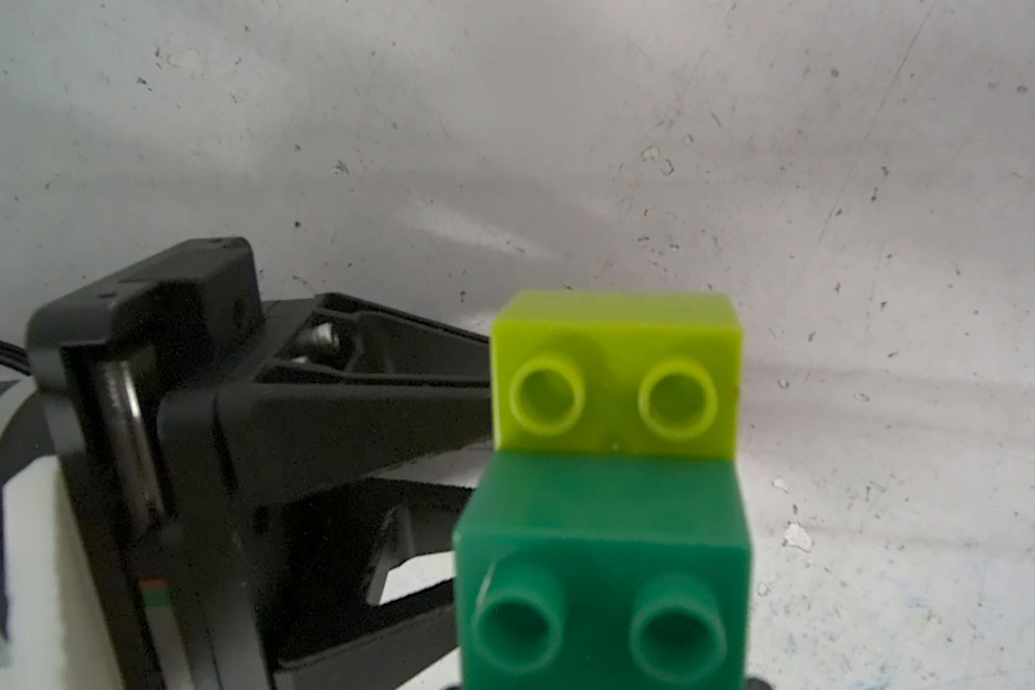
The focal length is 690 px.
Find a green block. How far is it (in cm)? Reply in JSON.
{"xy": [617, 372], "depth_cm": 8.4}
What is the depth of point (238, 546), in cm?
11.9
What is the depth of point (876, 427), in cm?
17.7
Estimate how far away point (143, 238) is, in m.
0.183
